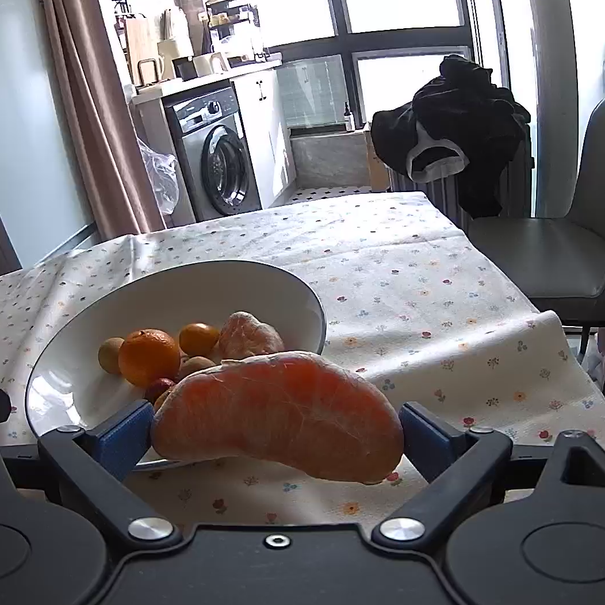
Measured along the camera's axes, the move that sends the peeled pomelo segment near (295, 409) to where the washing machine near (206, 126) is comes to 32 cm left, 81 cm up and 165 cm forward.
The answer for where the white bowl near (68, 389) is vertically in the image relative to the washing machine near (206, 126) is down.
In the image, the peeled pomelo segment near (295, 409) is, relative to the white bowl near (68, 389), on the right.
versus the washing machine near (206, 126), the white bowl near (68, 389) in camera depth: closer
